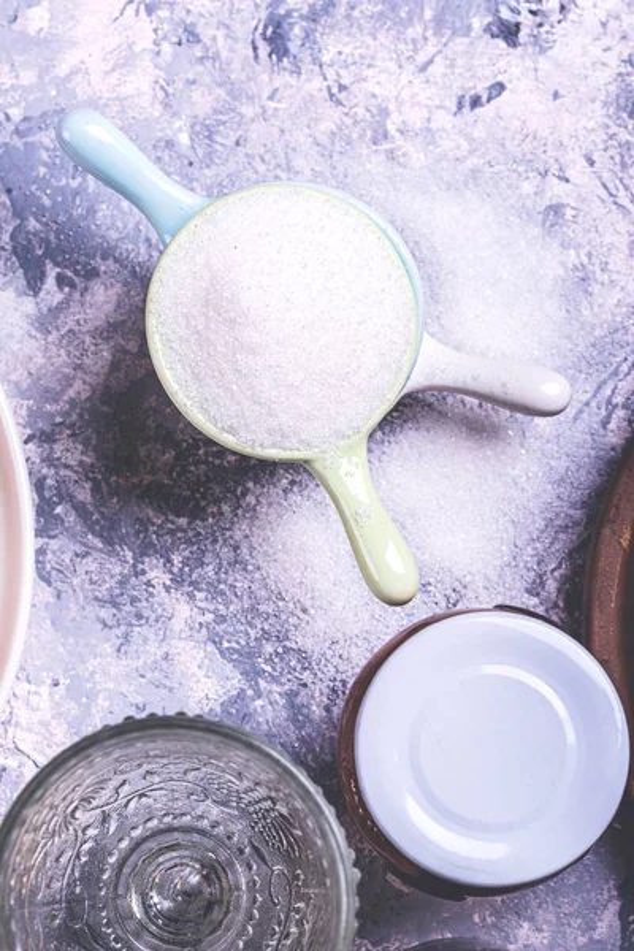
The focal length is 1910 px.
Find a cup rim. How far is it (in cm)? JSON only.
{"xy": [229, 438], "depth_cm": 56.1}
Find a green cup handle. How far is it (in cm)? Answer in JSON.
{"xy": [368, 523], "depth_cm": 56.4}
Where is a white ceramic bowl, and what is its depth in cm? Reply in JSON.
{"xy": [492, 750], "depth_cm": 55.1}
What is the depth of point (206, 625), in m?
0.597
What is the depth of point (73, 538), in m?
0.599
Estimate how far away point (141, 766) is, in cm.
55.7
